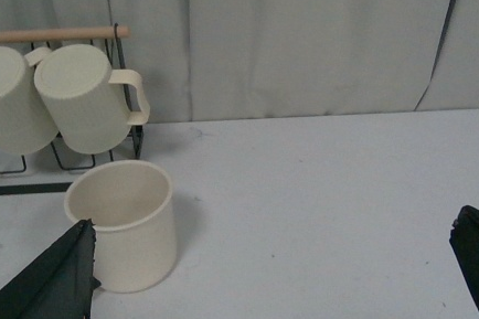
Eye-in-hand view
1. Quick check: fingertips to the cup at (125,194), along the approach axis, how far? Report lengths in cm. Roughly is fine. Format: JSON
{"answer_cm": 27}
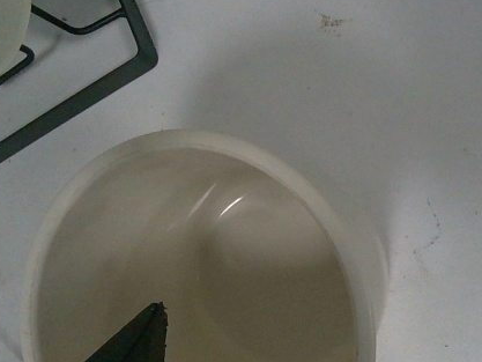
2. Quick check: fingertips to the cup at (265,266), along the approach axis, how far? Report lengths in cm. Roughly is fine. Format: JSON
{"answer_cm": 8}
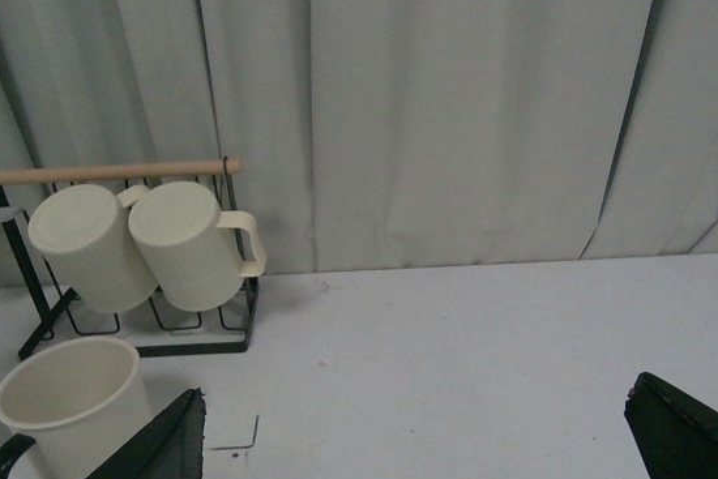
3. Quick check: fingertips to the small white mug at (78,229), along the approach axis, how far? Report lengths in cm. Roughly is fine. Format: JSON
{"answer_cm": 30}
